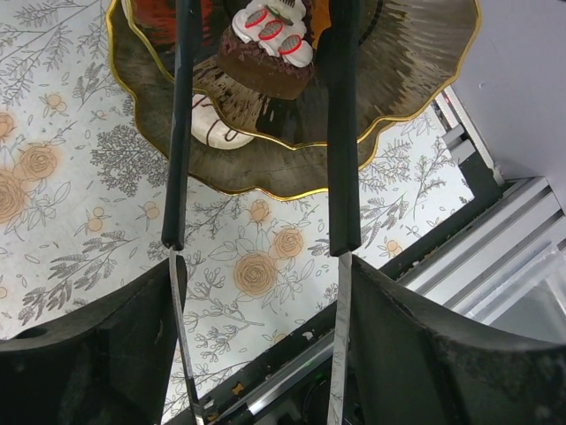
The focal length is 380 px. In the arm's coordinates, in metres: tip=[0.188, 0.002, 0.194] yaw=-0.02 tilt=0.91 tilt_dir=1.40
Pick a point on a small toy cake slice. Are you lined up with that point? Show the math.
Small toy cake slice: at (265, 55)
Spot straight below the gripper: (224, 242)
Error right in the picture ≈ 0.007 m
Error up in the picture ≈ 0.097 m
Picture right, in the arm's axes = (cos(yaw), sin(yaw)) = (cos(-0.02), sin(-0.02)) = (1.000, -0.020)
Picture up, in the arm's axes = (-sin(yaw), cos(yaw)) = (0.020, 1.000)
Move = error right * picture right + error up * picture up = 0.007 * (1.000, -0.020) + 0.097 * (0.020, 1.000) = (0.009, 0.097) m
Target = tip + move = (0.188, 0.002) + (0.009, 0.097) = (0.197, 0.099) m
Length of the move = sqrt(0.009^2 + 0.097^2) = 0.097 m
Lined up (within 0.02 m)? 0.097 >= 0.02, so no
